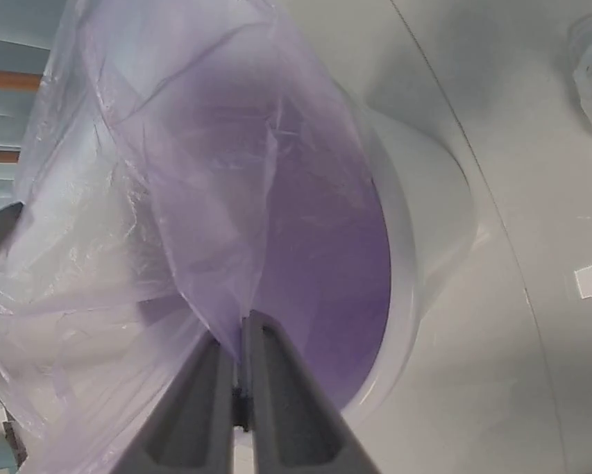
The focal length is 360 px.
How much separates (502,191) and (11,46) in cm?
66.7

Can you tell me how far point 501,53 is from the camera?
278mm

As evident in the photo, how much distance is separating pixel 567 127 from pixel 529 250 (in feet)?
0.357

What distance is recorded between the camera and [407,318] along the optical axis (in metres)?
0.129

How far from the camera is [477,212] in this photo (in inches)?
12.75

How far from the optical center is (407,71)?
1.112 ft

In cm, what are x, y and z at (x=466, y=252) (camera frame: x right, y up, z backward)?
(16.2, -1.9, -33.6)

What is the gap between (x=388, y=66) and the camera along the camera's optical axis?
35.0cm

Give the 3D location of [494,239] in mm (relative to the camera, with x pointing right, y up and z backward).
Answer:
(182, -9, -318)

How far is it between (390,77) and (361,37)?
0.061 meters

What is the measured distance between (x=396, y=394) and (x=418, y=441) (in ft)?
0.202

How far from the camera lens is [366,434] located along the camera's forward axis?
43.3 cm

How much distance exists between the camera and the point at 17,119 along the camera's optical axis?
0.571m

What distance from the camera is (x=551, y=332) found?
0.958 ft

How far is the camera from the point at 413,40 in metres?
0.326

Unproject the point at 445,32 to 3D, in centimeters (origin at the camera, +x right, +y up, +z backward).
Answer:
(15.4, 19.1, -30.4)

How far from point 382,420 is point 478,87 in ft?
1.223

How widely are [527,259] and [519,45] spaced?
0.617ft
